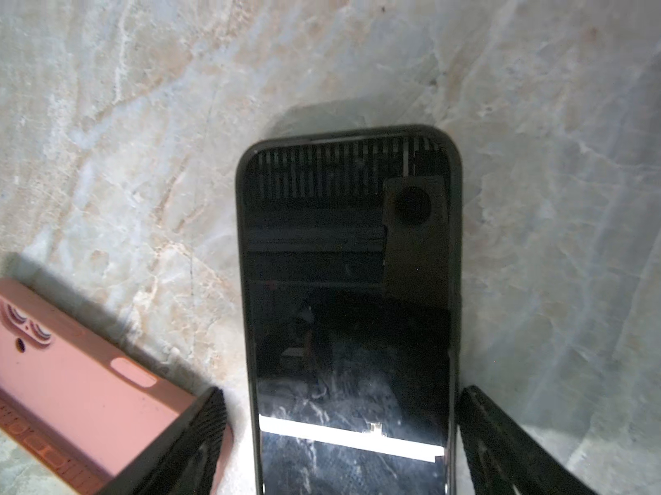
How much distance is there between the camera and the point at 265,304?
0.103 m

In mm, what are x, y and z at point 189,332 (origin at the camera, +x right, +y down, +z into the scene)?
(-62, 35, 126)

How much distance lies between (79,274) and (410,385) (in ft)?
0.522

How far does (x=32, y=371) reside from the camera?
0.154 metres

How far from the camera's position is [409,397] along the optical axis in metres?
0.091

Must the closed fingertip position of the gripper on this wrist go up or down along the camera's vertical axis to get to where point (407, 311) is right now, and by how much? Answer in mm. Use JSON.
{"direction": "up", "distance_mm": 30}

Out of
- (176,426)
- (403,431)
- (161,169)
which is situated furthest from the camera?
(161,169)

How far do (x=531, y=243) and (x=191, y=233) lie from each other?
0.416ft

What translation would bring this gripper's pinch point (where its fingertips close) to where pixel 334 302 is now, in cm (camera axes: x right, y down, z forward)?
(-0.1, -3.2, 0.0)

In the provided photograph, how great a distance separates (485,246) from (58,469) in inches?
8.86

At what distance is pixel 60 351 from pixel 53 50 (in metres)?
0.133

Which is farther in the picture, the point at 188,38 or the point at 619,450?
the point at 188,38

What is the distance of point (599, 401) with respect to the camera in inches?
3.34

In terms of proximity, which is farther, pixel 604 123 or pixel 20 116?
pixel 20 116

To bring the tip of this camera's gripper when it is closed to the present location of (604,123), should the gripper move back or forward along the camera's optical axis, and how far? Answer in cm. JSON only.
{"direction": "back", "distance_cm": 1.8}

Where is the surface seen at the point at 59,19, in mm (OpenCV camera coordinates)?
(-120, -95, 127)

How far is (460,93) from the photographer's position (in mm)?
86

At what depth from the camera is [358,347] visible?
3.74 inches

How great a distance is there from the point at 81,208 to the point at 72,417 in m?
0.102

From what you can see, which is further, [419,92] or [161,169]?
[161,169]

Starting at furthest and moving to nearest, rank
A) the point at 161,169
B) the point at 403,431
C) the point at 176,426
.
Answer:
the point at 161,169, the point at 403,431, the point at 176,426

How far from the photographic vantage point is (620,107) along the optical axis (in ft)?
0.247

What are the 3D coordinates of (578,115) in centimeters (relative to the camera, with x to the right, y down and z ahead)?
(7.2, -3.6, 7.8)

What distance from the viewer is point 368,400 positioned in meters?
0.096

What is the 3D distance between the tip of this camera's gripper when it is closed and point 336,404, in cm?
0.7

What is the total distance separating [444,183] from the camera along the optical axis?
7.9 centimetres
